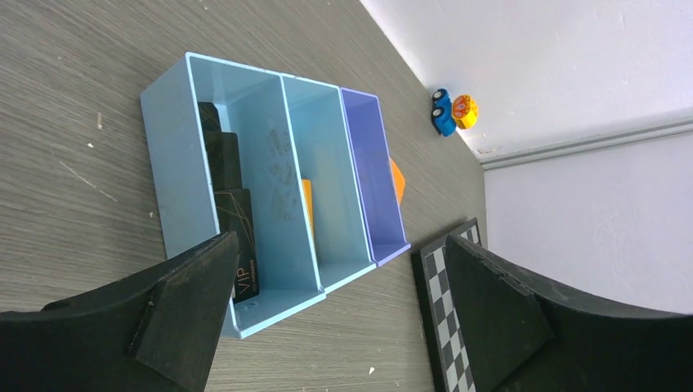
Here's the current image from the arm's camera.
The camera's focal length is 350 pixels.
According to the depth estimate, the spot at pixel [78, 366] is 2.4 inches from the camera.
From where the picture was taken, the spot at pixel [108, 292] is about 3.3 inches away.
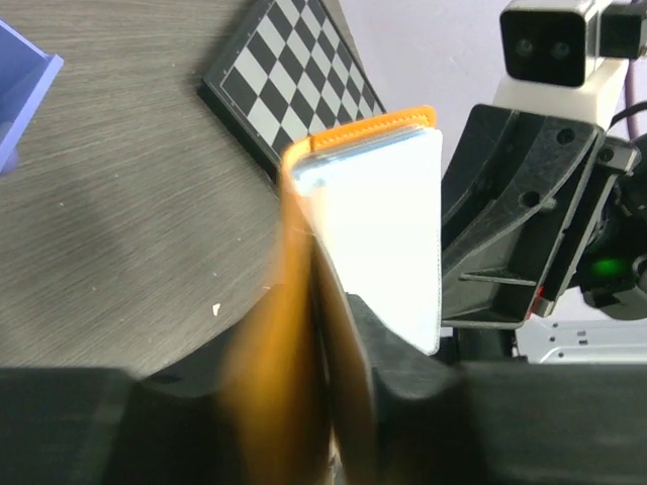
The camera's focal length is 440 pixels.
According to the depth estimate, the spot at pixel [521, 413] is 1.2 inches from the camera.
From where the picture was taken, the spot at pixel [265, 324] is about 3.7 inches away.
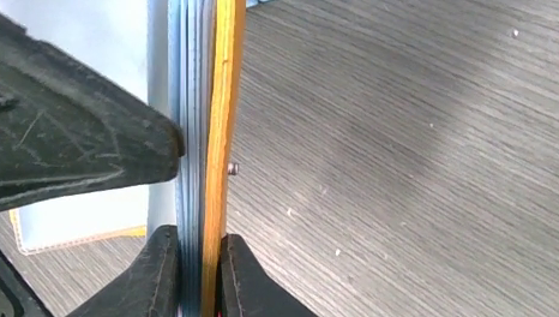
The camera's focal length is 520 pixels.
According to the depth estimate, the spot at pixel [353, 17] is 11.2 inches from the camera.
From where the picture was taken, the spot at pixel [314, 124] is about 11.3 inches away.
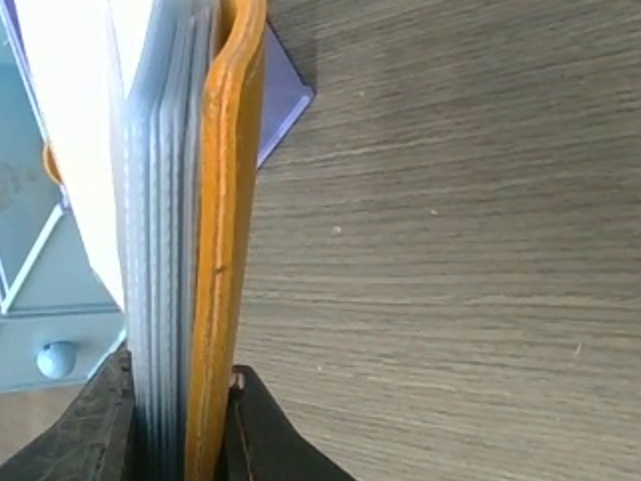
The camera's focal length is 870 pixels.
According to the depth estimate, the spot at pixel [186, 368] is 4.1 inches from the camera.
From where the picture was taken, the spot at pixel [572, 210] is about 10.1 inches away.
